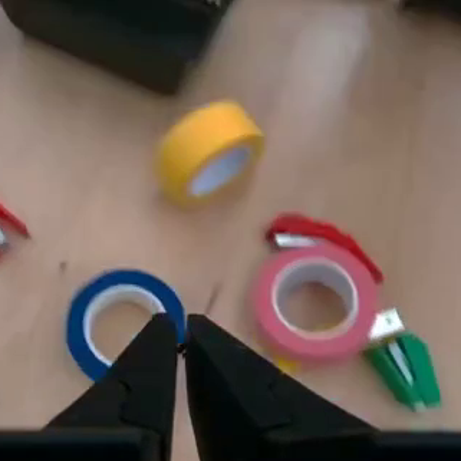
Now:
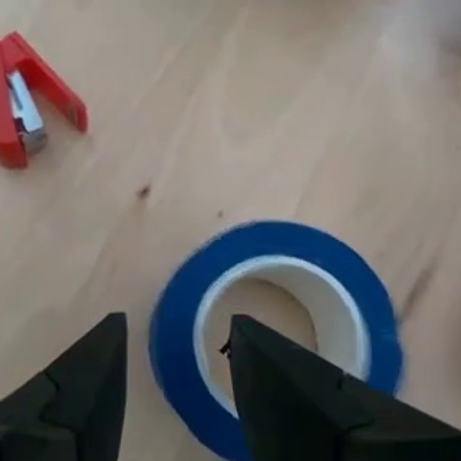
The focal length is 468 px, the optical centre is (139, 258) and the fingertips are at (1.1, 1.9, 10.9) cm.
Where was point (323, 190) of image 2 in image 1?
[162, 251]
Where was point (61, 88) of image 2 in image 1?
[12, 219]
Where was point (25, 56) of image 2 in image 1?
out of view
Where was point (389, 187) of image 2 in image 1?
[196, 244]
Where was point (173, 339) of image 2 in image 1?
[75, 334]
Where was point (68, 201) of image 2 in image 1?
[22, 275]
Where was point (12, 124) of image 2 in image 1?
out of view
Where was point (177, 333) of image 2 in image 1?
[77, 331]
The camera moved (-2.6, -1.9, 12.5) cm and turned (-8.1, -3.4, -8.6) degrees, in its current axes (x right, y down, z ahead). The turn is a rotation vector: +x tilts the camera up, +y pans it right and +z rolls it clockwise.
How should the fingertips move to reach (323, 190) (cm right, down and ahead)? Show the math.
Match in image 1: (162, 251)
Lens distortion: small
With the camera's turn undone = (162, 251) rotated by (8.1, 3.4, 8.6) degrees = (196, 190)
Shift in x = 196 - 323 = -127 px
Pixels from centre = 196 - 139 = 57 px
Depth = (focal length * move right - pixels from centre * move ahead) / shift = (468 * (-2.6) - 57 * 12.5) / (-127) = (-1216.8 - 712.5) / (-127) = -1929.3 / (-127) = 15.2 cm
Right of the camera = (x - centre x) * depth / focal length = (323 - 139) * 15.2 / 468 = 6.0 cm
Down from the camera = (y - centre y) * depth / focal length = (190 - 258) * 15.2 / 468 = -2.2 cm
Offset = (right, down, depth) - fingertips = (6.0, -2.2, 15.2) - (1.1, 1.9, 10.9) = (4.9, -4.1, 4.3) cm
Would closing now pinch that exact spot? no
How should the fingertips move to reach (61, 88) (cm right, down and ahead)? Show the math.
Match in image 1: (12, 219)
Lens distortion: small
With the camera's turn undone = (12, 219) rotated by (8.1, 3.4, 8.6) degrees = (51, 135)
Shift in y = 135 - 88 = 47 px
Pixels from centre = 135 - 258 = -123 px
Depth = (focal length * move down - pixels from centre * move ahead) / shift = (468 * (-1.9) - (-123) * 12.5) / 47 = (-889.2 - (-1537.5)) / 47 = 648.3 / 47 = 13.8 cm
Right of the camera = (x - centre x) * depth / focal length = (61 - 139) * 13.8 / 468 = -2.3 cm
Down from the camera = (y - centre y) * depth / focal length = (88 - 258) * 13.8 / 468 = -5.0 cm
Offset = (right, down, depth) - fingertips = (-2.3, -5.0, 13.8) - (1.1, 1.9, 10.9) = (-3.4, -6.9, 2.9) cm
Would closing now pinch that exact spot? no
